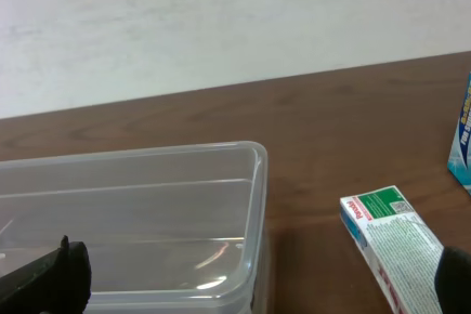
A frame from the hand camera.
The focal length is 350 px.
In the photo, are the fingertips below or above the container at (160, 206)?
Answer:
below
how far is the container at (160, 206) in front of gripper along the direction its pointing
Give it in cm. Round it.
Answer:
18
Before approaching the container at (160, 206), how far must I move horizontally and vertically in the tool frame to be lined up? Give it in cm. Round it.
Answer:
9 to the left, 10 down
